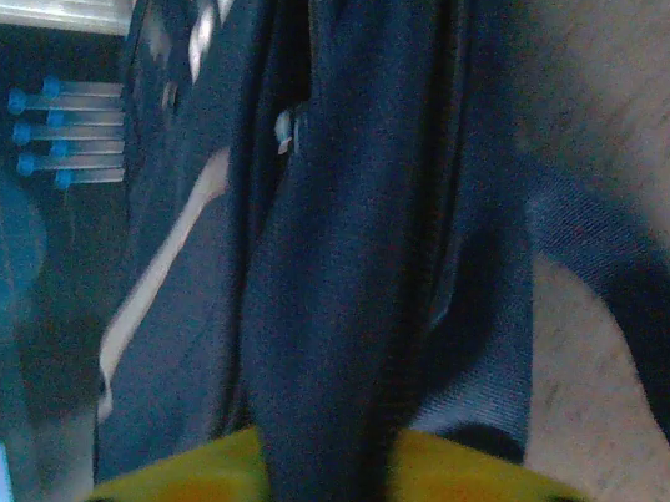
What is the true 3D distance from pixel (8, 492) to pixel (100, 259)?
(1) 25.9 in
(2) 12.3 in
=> 2
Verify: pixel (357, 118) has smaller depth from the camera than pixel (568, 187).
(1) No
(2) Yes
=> 2
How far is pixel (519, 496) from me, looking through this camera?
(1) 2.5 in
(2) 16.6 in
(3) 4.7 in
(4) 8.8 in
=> 1
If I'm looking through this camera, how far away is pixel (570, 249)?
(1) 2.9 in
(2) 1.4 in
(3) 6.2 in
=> 3
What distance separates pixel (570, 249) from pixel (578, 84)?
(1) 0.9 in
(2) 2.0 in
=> 2
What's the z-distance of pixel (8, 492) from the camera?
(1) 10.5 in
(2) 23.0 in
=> 2
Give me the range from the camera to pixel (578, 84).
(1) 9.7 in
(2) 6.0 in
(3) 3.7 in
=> 2
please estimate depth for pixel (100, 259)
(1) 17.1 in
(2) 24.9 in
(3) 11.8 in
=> 2
